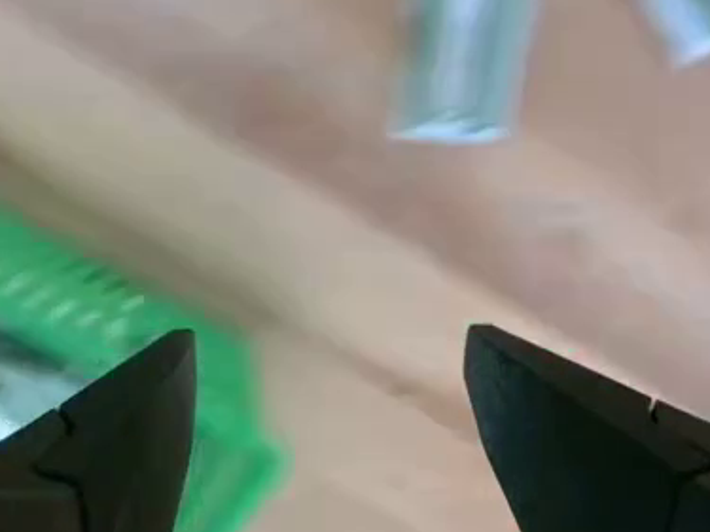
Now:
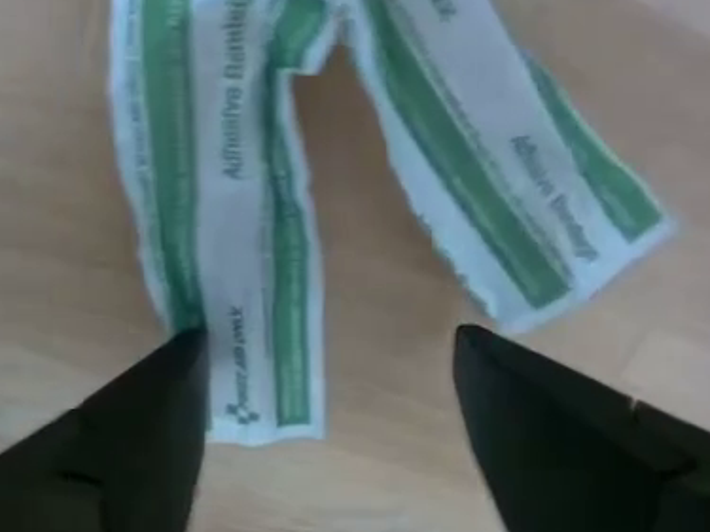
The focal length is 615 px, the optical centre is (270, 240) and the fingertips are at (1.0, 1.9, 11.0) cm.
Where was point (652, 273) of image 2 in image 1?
out of view
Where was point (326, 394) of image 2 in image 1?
[525, 83]
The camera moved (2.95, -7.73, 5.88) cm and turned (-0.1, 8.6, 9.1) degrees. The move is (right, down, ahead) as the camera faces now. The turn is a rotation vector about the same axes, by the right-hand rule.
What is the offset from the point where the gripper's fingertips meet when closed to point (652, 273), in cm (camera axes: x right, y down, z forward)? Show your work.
Same point in image 1: out of view, so can't triangulate
Depth by eye ≈ 10.6 cm
Right of the camera = (x - centre x) × depth / focal length = (652 - 270) × 10.6 / 615 = 6.6 cm
Down from the camera = (y - centre y) × depth / focal length = (273 - 240) × 10.6 / 615 = 0.6 cm
Offset = (right, down, depth) - fingertips = (6.6, 0.6, 10.6) - (1.0, 1.9, 11.0) = (5.6, -1.3, -0.4) cm
Between the fingers? no
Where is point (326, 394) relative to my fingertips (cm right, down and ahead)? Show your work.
Same point in image 1: (525, 83)
Lens distortion: small
With the camera's turn undone = (525, 83) rotated by (0.1, -8.6, -9.1) degrees = (397, 59)
Parallax in y = 59 - 394 = -335 px
Pixels from centre = 59 - 240 = -181 px
Depth = (focal length × move down - pixels from centre × move ahead) / parallax = (615 × (-7.73) - (-181) × 5.88) / (-335) = (-4753.95 - (-1064.28)) / (-335) = -3689.67 / (-335) = 11.0 cm
Right of the camera = (x - centre x) × depth / focal length = (326 - 270) × 11.0 / 615 = 1.0 cm
Down from the camera = (y - centre y) × depth / focal length = (394 - 240) × 11.0 / 615 = 2.8 cm
Offset = (right, down, depth) - fingertips = (1.0, 2.8, 11.0) - (1.0, 1.9, 11.0) = (0.0, 0.9, 0.0) cm
Between the fingers? yes
